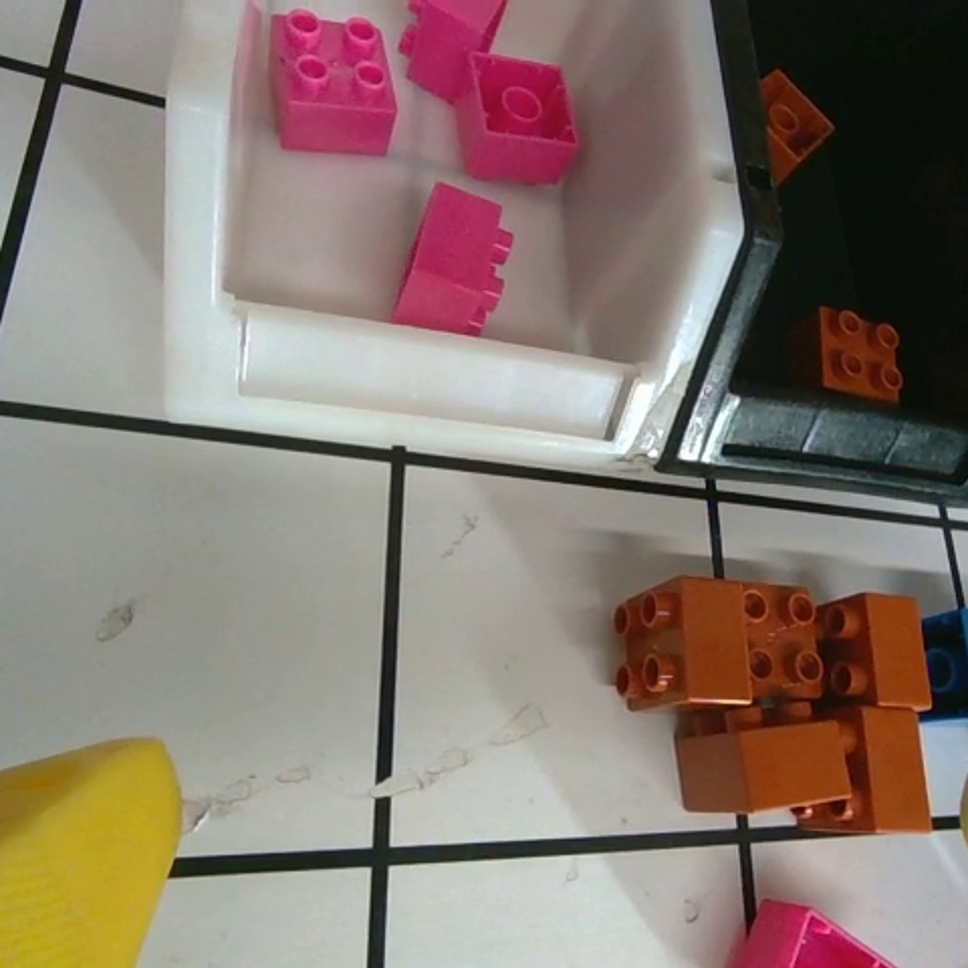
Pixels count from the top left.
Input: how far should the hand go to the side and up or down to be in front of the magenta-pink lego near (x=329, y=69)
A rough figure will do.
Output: Shift 67mm to the left and 79mm up.
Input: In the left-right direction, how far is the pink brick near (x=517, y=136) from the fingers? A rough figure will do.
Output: Just about 15mm to the left.
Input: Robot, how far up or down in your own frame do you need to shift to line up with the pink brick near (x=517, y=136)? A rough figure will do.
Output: Roughly 61mm up.
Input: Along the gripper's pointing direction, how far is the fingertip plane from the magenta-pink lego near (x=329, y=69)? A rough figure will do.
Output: It's 187mm.
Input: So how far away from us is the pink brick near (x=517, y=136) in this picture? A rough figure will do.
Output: Close to 248mm.
